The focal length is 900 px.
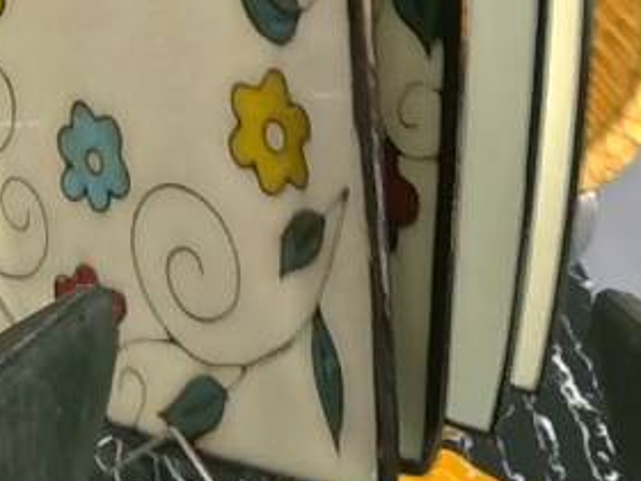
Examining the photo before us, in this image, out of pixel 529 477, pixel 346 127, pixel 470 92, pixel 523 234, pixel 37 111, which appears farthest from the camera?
pixel 529 477

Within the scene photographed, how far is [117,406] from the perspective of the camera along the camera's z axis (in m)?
0.305

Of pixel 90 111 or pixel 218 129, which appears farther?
pixel 90 111

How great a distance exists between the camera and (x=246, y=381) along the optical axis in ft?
0.889

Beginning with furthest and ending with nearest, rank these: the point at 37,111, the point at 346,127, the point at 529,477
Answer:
the point at 529,477, the point at 37,111, the point at 346,127

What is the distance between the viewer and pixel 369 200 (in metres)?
0.216

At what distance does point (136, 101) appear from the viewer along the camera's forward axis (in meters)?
0.274

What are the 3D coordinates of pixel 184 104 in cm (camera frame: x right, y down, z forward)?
(-3.9, -4.0, 26.1)

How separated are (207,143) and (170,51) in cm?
2.9

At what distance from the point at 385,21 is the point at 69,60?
10.8 cm

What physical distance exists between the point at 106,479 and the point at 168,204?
0.428 metres

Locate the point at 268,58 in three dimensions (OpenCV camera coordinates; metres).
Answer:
(-0.013, -0.048, 0.234)

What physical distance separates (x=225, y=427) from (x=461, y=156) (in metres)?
0.110

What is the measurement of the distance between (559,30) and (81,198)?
16.4cm

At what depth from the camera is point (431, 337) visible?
253 millimetres

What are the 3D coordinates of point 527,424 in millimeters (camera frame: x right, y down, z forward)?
(195, 172, 837)

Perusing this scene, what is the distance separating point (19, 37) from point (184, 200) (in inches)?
3.45

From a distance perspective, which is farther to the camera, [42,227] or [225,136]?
[42,227]

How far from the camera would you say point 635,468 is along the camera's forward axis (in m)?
0.117

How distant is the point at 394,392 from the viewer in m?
0.234

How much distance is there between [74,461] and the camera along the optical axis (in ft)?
0.390

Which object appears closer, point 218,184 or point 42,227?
point 218,184

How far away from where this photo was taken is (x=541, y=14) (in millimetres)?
254
